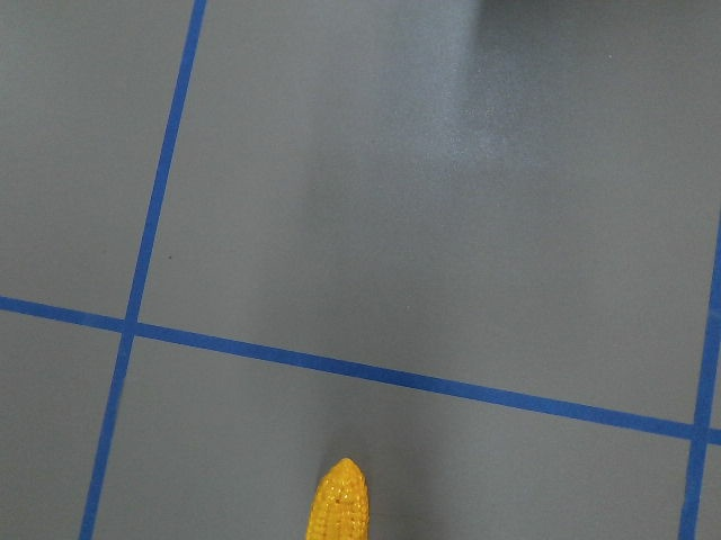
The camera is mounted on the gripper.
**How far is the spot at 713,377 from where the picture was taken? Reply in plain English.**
Depth: 347mm.

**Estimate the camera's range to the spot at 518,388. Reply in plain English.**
Maybe 360mm.

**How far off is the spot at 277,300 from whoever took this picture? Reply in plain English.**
That's 382mm.

